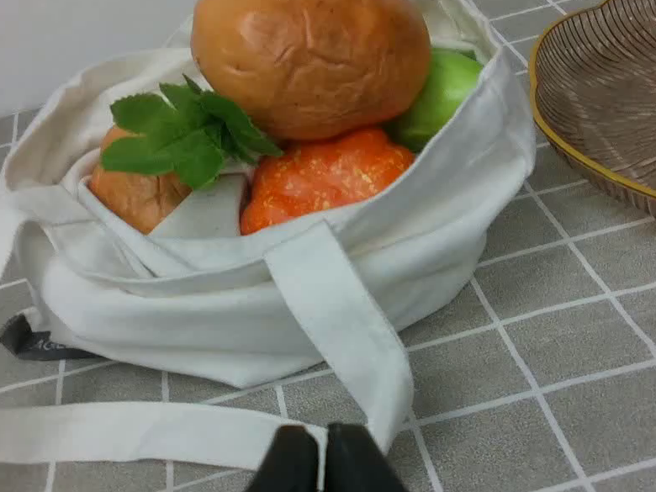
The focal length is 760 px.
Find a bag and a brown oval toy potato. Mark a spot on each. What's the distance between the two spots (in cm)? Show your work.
Bag: at (198, 301), depth ≈ 26.4 cm
Brown oval toy potato: at (310, 46), depth ≈ 27.3 cm
Gap in the image plane ≈ 9.9 cm
Depth gap = 27.3 - 26.4 = 0.9 cm
Total distance = √(gap in the image plane² + depth gap²) = √(9.9² + 0.9²) = 9.9 cm
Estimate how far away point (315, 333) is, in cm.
24.6
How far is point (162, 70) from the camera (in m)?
0.373
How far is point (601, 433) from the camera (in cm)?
27.7
